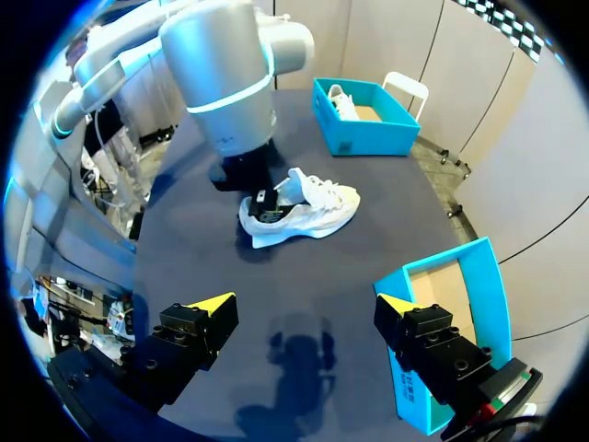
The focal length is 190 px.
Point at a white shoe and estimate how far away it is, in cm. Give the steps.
Location: (326, 204)
Edge pixels: (284, 179), (314, 236)
Span in pixels = sqrt((314 - 284)**2 + (236 - 179)**2) = 64 px
Real span ~ 14.8 cm
Distance from the camera = focal length * real span / span in pixels = 190 * 14.8 / 64 = 43.9 cm
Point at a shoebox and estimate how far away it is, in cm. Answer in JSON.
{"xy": [385, 131], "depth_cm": 51.6}
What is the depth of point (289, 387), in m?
0.303
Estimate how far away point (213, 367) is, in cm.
30.6
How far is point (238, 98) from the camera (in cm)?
14.9
